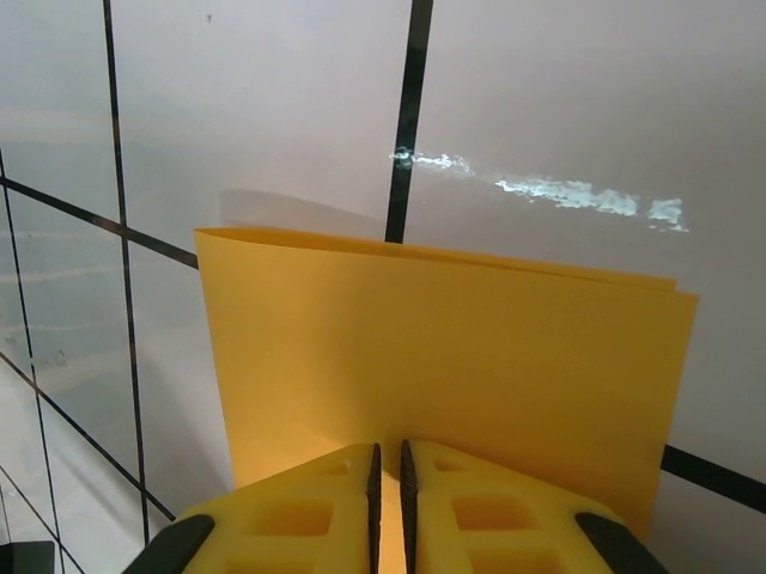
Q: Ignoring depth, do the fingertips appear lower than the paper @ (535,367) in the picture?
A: yes
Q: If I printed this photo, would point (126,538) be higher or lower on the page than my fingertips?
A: lower
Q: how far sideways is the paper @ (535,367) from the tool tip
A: 2.2 centimeters to the right
